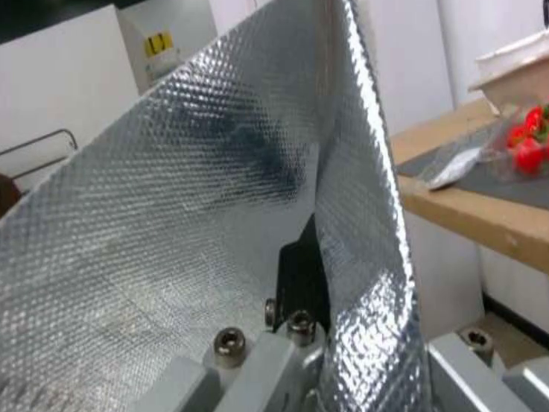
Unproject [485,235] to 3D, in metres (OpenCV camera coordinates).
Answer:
(0.188, 0.019, 0.308)

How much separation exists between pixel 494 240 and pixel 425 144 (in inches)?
16.60

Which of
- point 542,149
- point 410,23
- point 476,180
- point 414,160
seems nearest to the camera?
point 542,149

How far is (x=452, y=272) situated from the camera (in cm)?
143.8

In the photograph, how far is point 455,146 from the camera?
53.8cm

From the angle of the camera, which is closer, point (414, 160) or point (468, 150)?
point (468, 150)

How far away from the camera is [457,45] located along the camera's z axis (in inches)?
49.91

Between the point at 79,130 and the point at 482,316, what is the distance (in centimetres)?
342.2

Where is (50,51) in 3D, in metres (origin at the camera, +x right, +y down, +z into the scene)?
(-1.996, -1.032, 3.386)

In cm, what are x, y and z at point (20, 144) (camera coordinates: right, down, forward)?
(-228.7, -41.7, 342.0)

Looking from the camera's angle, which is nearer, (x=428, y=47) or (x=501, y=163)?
(x=501, y=163)

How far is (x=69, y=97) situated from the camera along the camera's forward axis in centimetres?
341.3

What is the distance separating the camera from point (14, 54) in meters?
3.37

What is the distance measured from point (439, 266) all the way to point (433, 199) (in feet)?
3.80

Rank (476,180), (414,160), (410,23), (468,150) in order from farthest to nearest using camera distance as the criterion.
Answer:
(410,23)
(414,160)
(468,150)
(476,180)

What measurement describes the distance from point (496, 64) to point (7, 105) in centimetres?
395.8

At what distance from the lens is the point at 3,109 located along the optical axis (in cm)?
339.5

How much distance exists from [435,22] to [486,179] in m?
1.08

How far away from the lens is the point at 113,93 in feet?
11.25

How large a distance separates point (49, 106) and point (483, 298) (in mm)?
3628

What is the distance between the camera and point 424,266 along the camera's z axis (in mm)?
1425

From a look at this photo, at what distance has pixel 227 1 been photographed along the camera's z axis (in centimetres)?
114.9

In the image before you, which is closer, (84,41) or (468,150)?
(468,150)
